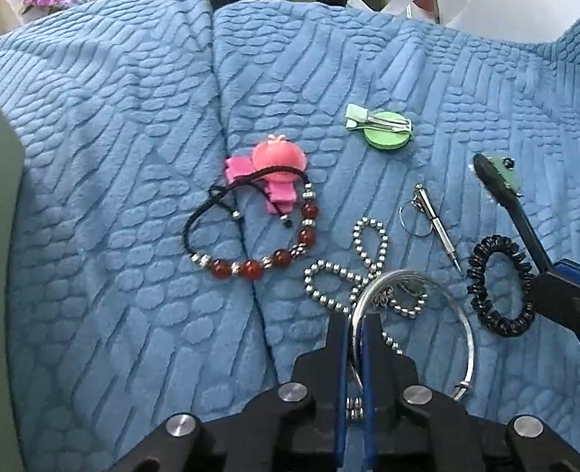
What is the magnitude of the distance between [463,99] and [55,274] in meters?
0.263

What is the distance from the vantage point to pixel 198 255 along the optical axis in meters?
0.137

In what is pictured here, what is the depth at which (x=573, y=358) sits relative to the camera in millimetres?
147

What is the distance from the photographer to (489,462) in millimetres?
55

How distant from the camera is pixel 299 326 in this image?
13.5 cm

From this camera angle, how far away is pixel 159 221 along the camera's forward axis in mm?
145

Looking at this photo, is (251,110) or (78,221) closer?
(78,221)

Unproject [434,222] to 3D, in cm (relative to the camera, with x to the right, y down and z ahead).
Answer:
(6.9, -0.7, 16.3)

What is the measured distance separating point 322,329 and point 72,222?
0.386ft

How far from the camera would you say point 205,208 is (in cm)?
14.5

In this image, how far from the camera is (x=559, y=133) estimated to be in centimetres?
23.6

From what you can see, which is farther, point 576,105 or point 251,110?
point 576,105

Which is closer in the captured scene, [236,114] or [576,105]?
[236,114]

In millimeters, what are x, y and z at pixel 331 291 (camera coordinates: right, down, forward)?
(16, 22, 143)

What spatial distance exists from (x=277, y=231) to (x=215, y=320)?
0.148ft

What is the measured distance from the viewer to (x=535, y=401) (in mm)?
134

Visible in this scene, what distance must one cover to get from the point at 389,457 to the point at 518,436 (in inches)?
1.10

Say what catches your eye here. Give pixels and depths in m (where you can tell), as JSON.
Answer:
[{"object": "silver ball chain", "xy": [375, 250]}, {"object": "green hair clip", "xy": [387, 127], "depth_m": 0.174}, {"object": "ring", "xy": [430, 218]}, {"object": "red bead bracelet", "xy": [264, 250]}, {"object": "silver bangle", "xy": [465, 326]}, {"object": "black coil hair tie", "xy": [500, 285]}]
